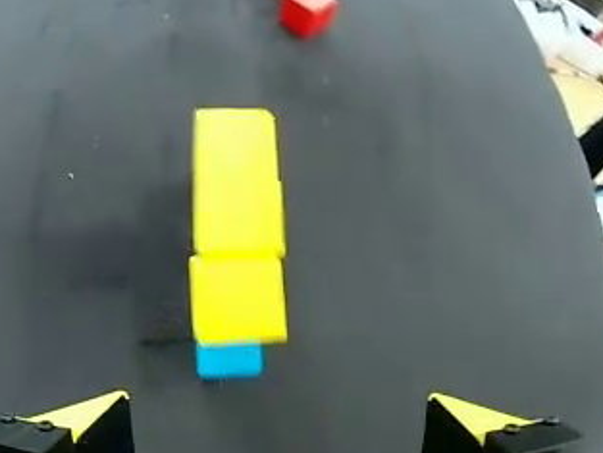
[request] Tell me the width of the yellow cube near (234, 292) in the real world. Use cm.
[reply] 3.2 centimeters.
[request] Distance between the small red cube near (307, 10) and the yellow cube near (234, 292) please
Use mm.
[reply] 233 millimeters.
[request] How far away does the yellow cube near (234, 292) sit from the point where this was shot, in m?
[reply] 0.141 meters.
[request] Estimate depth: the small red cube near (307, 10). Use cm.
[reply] 26.4 centimeters.
